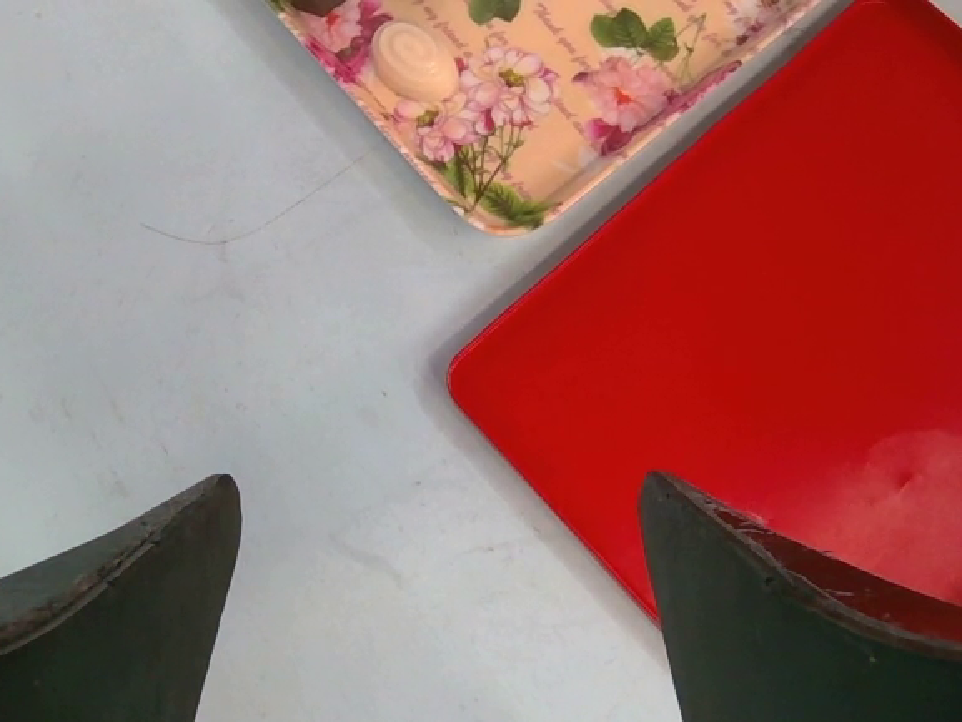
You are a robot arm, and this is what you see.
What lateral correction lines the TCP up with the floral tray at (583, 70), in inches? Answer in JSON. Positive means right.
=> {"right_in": 2}
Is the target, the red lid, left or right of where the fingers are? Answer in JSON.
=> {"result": "right"}
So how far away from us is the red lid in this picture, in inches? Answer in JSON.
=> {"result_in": 11}
